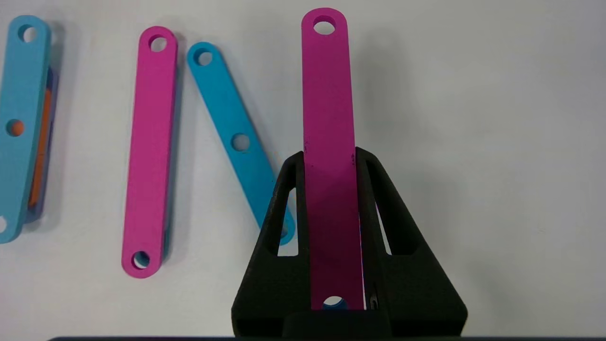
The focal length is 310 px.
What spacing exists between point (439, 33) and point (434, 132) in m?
0.057

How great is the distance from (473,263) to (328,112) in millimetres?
115

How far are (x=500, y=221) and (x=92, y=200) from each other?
22.4 centimetres

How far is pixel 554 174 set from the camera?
0.169 meters

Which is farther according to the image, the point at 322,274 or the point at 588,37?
the point at 588,37

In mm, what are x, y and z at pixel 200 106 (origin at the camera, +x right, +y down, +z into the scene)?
(-58, -38, 171)

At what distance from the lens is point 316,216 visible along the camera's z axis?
0.123 meters

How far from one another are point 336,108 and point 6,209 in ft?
0.568

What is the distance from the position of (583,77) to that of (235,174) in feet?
0.665

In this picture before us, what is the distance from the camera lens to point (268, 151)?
0.169 metres

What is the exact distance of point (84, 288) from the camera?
165 mm

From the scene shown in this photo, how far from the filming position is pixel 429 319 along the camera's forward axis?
2.78 inches

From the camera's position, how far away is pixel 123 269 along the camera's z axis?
6.07 inches

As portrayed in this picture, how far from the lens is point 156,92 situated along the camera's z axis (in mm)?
160

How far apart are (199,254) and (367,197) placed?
103 millimetres

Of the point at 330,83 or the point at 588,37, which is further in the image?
the point at 588,37

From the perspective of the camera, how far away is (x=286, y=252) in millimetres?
166

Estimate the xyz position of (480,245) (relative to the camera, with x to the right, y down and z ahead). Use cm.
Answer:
(9.4, 3.8, 16.6)

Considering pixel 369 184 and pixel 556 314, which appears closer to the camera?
pixel 369 184

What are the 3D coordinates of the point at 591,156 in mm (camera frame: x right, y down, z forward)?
(159, -10, 170)

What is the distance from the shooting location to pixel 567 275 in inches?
6.47
